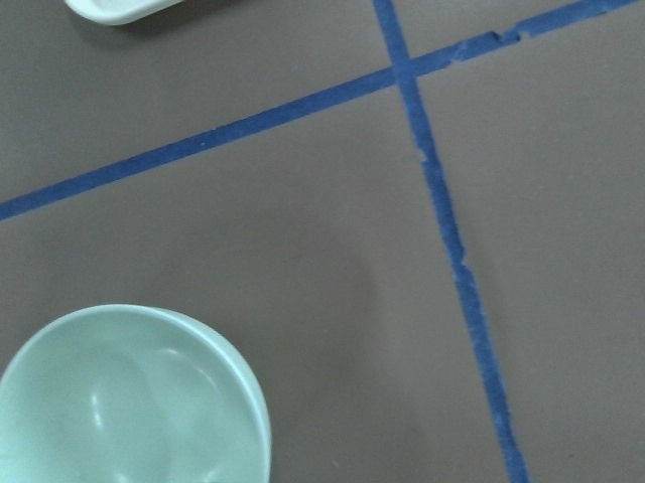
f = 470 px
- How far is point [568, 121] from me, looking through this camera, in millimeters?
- 232 millimeters
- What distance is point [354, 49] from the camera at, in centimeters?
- 24.5 centimeters
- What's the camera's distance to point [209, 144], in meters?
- 0.259 meters
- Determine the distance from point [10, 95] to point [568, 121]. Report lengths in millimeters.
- 312 millimeters
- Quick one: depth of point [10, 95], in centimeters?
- 27.6 centimeters
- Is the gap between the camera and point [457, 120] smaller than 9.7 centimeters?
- no
